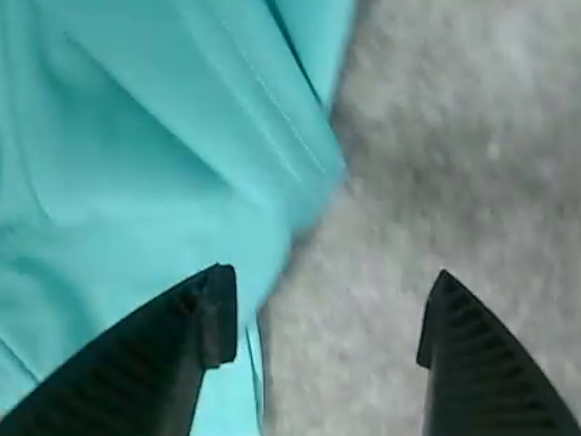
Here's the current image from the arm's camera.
depth at the teal shirt near 69,53 (mm):
151
pixel 380,375 vs pixel 536,137 nearer camera:
pixel 536,137
Euclidean distance the teal shirt near 69,53 to pixel 380,375 (mm):
131
pixel 578,147 depth estimate (mm):
159
pixel 165,107 distance from viewpoint (mm):
153
depth to pixel 407,43 (mm):
146
depth reading for pixel 339,134 (mm):
159
distance camera to pixel 453,319 (mm):
114
